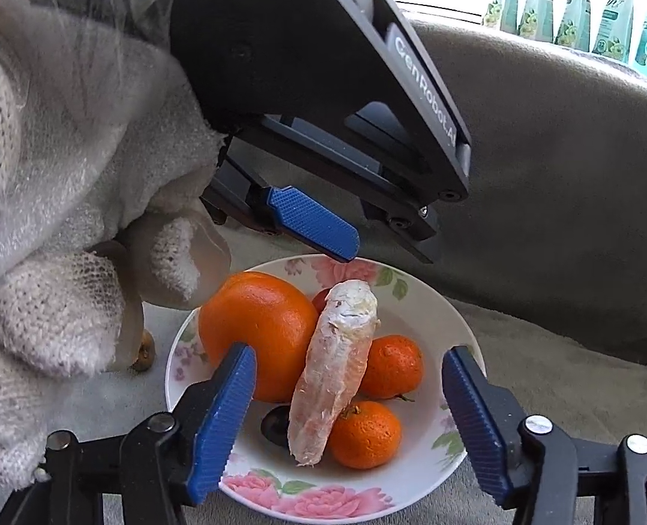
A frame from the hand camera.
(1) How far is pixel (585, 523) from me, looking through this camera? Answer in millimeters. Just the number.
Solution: 149
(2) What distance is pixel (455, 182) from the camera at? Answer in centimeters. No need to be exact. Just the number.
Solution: 10
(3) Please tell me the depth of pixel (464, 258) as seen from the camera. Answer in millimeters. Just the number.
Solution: 364
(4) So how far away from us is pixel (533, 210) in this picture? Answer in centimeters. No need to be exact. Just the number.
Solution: 34
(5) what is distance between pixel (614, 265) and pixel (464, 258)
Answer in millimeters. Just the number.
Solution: 183
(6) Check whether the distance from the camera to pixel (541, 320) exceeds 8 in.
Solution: yep
